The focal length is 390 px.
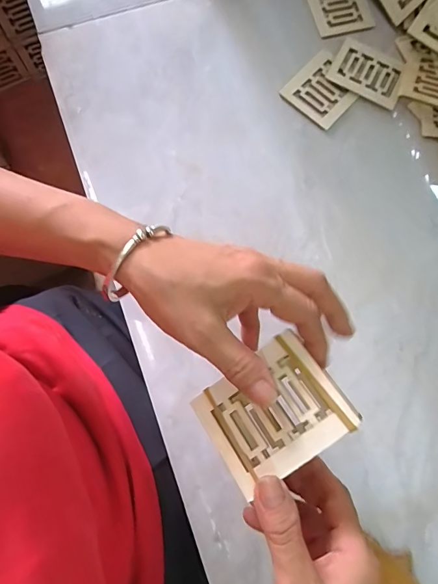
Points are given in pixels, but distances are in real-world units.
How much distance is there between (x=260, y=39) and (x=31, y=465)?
0.467 metres

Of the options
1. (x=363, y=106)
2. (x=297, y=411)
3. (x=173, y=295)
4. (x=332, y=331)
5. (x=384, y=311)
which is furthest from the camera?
(x=363, y=106)

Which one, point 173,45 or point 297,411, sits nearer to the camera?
point 297,411

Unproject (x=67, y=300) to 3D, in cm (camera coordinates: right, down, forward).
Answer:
(-16.6, 1.0, 42.9)

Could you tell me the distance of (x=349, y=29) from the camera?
17.65 inches

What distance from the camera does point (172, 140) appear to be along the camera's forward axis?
413 mm

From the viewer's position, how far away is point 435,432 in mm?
362

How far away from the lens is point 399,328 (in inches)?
14.97

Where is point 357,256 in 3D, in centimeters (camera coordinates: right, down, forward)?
(14.0, -3.6, 39.9)

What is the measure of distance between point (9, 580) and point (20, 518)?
0.024 meters

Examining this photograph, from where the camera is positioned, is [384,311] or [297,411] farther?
[384,311]

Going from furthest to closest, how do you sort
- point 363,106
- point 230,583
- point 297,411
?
1. point 363,106
2. point 230,583
3. point 297,411

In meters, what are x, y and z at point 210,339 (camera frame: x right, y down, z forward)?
(-0.005, 0.026, 0.216)

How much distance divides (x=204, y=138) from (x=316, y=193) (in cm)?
13.2

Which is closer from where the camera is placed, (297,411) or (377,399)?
(297,411)

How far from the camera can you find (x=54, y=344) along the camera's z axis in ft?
1.119

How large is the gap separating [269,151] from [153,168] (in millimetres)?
123

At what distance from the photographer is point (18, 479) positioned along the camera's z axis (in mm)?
191

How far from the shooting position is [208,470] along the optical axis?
34.4 centimetres

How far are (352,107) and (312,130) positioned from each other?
0.050m

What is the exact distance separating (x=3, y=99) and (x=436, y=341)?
2.523 feet

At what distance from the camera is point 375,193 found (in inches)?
16.24

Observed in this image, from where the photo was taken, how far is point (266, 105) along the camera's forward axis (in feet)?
1.405
